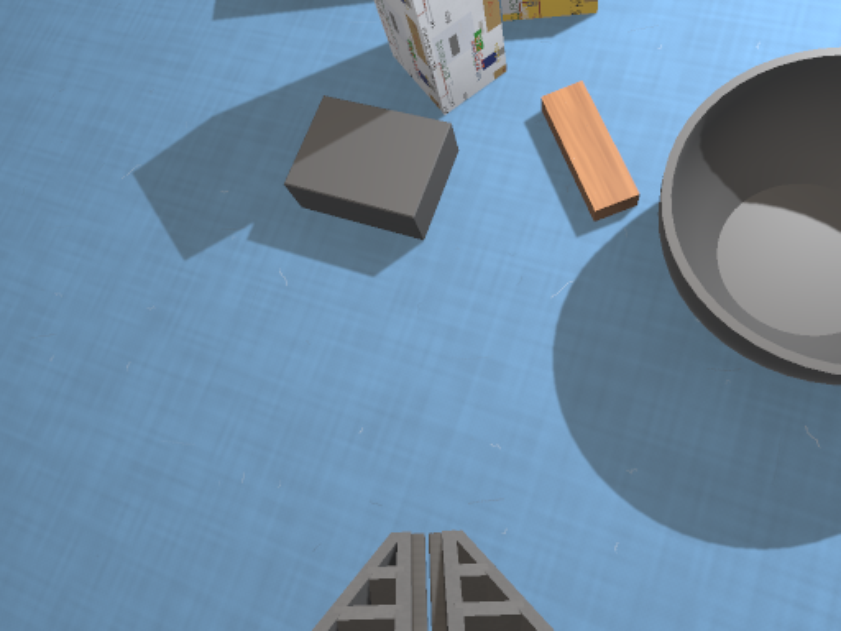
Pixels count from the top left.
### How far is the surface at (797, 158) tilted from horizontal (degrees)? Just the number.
42

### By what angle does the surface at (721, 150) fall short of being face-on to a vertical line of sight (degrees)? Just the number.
59

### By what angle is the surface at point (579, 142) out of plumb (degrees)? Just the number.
90

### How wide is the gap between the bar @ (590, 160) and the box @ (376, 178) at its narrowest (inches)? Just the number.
2.1

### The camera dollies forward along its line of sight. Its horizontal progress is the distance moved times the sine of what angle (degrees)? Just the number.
21

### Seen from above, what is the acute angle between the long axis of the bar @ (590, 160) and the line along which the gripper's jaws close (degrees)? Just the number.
74

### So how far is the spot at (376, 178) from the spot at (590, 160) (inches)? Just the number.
4.7

